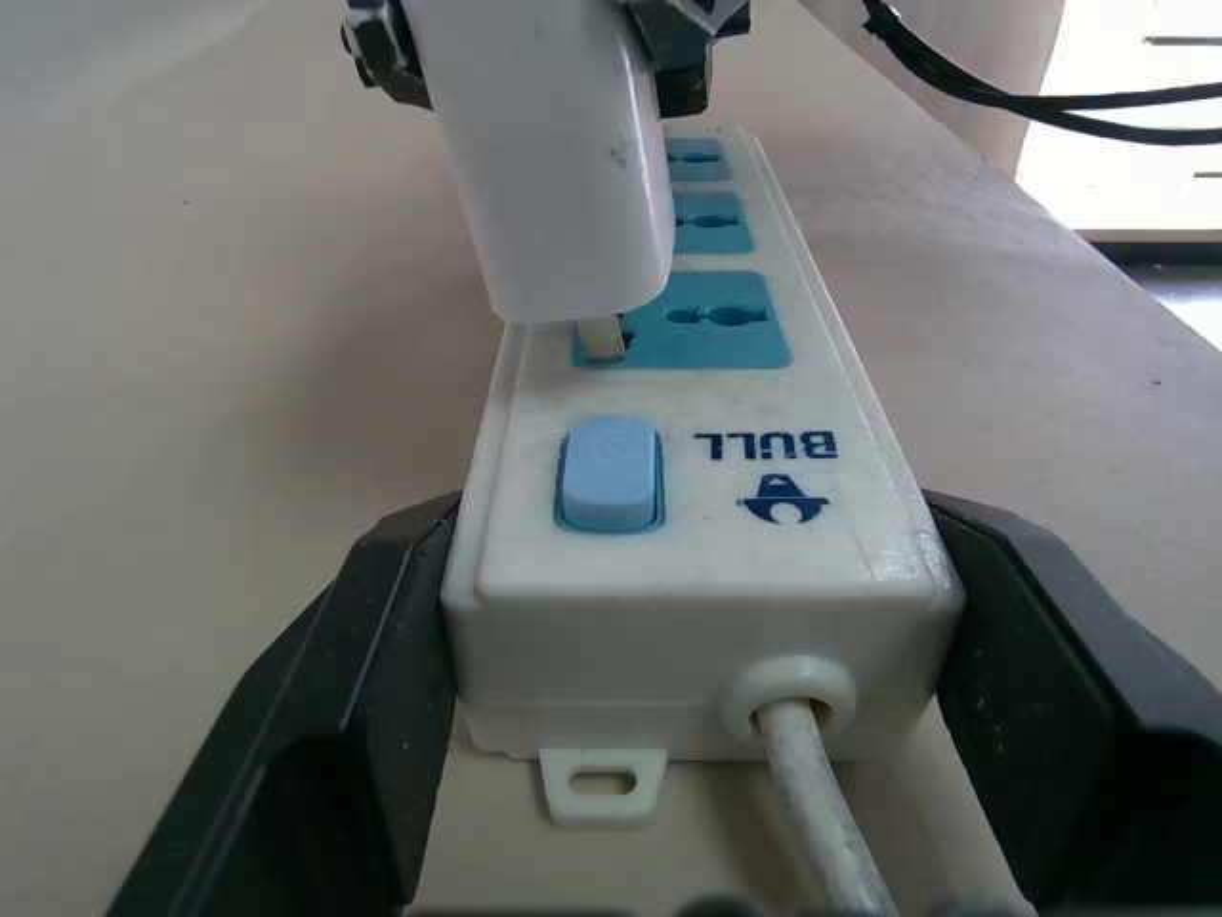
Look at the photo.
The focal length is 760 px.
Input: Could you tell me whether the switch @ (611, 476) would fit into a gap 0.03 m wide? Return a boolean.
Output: True
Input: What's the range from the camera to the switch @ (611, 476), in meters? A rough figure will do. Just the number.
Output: 0.09
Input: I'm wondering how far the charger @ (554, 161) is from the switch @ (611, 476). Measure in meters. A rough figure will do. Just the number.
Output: 0.04
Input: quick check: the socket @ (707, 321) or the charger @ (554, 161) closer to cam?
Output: charger
